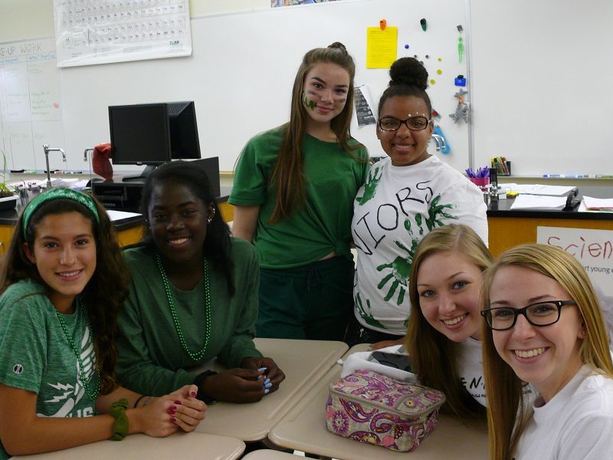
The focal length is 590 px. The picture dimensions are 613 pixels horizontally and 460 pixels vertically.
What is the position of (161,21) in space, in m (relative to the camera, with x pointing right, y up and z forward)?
(-1.19, 1.71, 4.83)

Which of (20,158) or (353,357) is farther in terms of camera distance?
(20,158)

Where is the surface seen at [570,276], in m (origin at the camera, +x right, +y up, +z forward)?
(0.44, -0.08, 0.96)

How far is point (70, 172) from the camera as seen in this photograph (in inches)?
216

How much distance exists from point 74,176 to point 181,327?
4434 mm

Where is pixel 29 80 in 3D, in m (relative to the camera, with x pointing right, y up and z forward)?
(-2.59, 1.40, 5.54)

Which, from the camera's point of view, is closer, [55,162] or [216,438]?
[216,438]

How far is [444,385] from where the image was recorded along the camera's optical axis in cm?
133

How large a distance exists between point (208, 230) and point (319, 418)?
580 mm

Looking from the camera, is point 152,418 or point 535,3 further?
point 535,3

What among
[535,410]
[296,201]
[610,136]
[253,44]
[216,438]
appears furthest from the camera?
[253,44]

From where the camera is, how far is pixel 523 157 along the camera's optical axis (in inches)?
152

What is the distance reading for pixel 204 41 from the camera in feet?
15.5

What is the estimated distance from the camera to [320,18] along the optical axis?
4276 millimetres

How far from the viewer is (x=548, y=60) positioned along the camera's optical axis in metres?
3.69

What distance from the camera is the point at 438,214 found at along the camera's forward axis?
1651mm

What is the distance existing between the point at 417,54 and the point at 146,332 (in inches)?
124

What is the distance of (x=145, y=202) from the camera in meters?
1.54

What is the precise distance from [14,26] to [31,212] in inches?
199

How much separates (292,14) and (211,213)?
10.5 ft

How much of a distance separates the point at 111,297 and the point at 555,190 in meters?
2.39

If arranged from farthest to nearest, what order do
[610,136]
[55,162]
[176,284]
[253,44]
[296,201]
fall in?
[55,162], [253,44], [610,136], [296,201], [176,284]

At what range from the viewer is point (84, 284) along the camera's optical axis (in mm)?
1334
